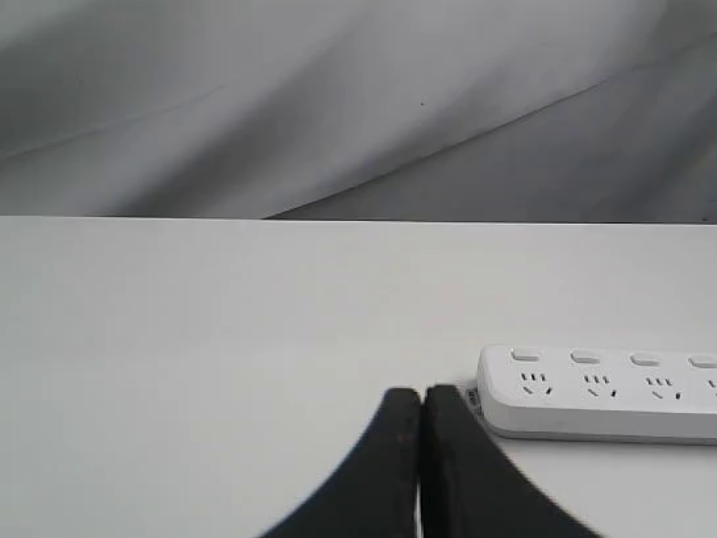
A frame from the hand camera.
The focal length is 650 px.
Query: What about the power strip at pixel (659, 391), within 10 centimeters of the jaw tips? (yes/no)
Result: No.
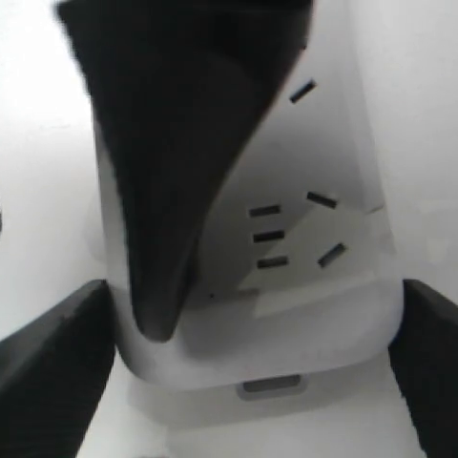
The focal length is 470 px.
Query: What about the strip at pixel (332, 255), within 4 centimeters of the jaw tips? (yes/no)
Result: Yes.
